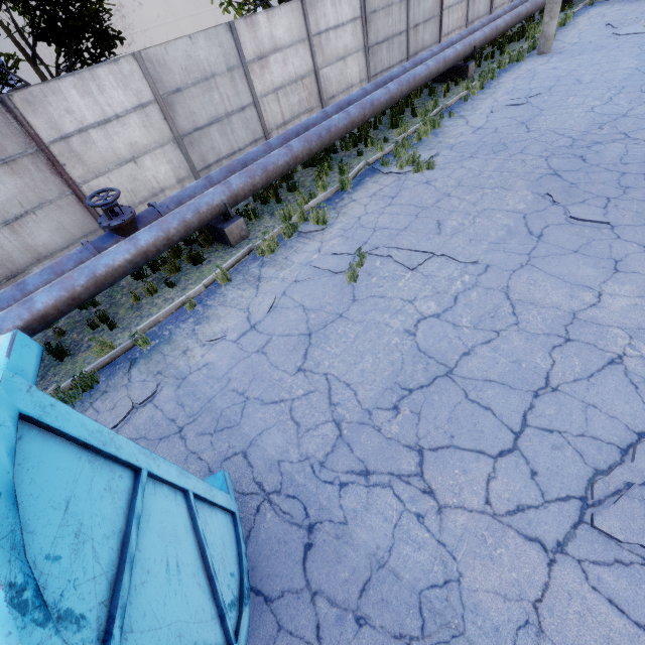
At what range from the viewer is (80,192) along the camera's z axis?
25.1ft

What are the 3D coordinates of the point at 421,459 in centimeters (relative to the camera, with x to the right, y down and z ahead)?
(109, 150, 354)

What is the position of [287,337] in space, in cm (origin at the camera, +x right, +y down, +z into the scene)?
(-57, 24, 529)

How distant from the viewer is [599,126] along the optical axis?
786 cm

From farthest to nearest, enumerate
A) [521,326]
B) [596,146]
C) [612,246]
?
[596,146]
[612,246]
[521,326]

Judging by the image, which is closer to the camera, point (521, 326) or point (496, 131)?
point (521, 326)

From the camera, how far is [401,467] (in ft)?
11.6

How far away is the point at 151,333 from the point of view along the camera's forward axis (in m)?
6.19

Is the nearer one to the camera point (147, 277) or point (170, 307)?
point (170, 307)

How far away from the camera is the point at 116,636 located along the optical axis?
1.47 m

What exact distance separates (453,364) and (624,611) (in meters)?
2.51

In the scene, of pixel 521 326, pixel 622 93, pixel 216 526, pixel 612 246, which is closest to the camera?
pixel 216 526

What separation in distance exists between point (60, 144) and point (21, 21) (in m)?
79.8

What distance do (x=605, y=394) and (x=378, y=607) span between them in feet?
10.6

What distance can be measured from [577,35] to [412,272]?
16.9 metres

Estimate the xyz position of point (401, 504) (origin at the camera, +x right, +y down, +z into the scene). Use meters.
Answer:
(0.80, 1.85, 3.28)

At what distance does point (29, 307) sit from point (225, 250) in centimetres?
380

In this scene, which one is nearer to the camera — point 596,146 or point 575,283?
point 575,283

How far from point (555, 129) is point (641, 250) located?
5.27m

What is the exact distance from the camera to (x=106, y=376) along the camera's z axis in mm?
5625

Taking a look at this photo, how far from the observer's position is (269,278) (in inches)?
258

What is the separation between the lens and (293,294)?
6.02 m

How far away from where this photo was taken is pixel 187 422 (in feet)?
15.0
